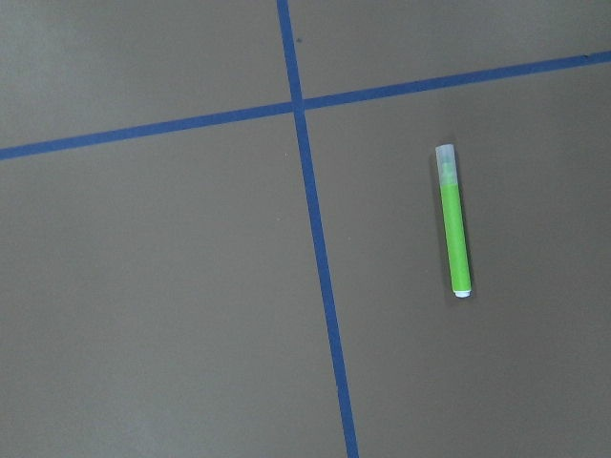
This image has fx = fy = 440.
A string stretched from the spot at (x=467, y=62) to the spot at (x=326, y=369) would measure 31 cm.
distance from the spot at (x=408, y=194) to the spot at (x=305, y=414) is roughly 22 cm
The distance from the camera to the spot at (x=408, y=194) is 41 cm.
